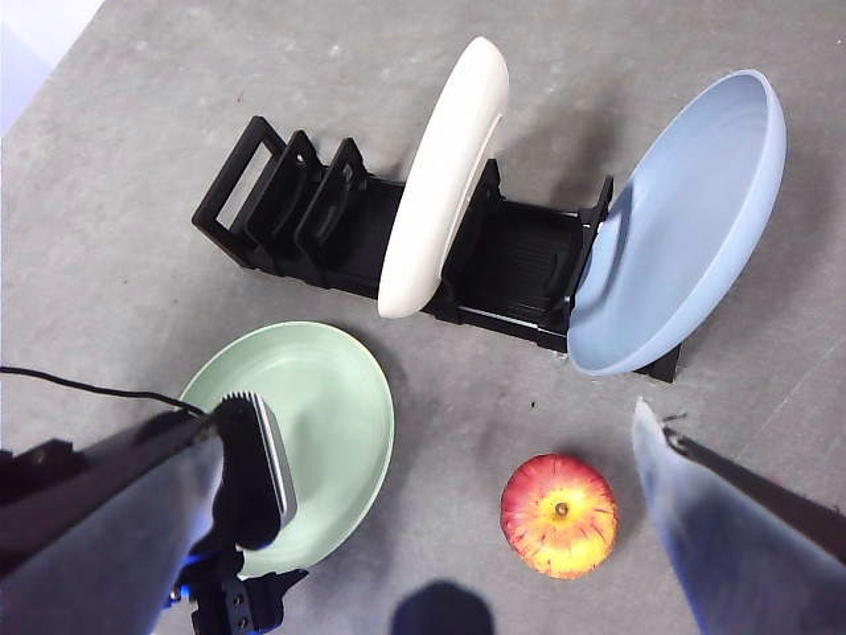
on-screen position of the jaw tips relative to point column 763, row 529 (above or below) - above
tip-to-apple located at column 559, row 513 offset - 7.4 cm right; 16.2 cm down; 16.8 cm forward
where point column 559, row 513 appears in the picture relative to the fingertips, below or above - below
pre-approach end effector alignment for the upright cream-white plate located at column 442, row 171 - 0.5 cm right; 2.9 cm up
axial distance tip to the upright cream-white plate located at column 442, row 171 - 21.2 cm
